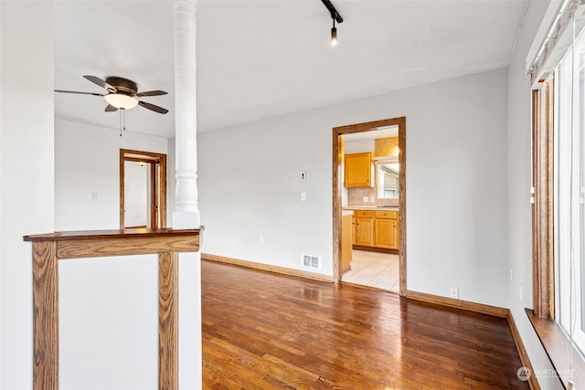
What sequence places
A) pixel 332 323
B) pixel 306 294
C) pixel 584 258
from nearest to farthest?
pixel 584 258 → pixel 332 323 → pixel 306 294

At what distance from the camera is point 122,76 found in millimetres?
2654

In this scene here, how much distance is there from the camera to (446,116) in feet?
9.17

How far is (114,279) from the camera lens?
1.21m

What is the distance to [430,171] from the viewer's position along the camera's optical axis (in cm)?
288

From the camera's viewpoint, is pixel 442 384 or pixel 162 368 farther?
pixel 442 384

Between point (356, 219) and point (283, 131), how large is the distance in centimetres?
268

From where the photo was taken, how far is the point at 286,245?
399 centimetres

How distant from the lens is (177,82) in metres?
1.31

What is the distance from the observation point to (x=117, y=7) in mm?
1681

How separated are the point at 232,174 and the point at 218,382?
343 centimetres

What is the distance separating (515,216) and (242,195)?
3.61 meters

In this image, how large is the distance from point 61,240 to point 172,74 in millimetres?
2072

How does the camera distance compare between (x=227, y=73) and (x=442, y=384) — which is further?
(x=227, y=73)

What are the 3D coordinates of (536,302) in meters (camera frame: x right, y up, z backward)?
(1.43, -0.63, -1.51)

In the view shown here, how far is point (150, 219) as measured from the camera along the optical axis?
303 inches

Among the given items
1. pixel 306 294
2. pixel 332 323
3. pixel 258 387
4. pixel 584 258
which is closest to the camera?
pixel 584 258

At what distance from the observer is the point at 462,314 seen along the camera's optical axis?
256cm

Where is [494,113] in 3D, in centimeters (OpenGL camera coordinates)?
(199, 80, -255)

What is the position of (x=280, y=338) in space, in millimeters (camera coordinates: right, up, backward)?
(-103, -1200, -2164)

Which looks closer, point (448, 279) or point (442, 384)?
point (442, 384)

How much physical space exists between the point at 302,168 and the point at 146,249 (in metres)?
2.81

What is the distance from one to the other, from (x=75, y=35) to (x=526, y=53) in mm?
3237
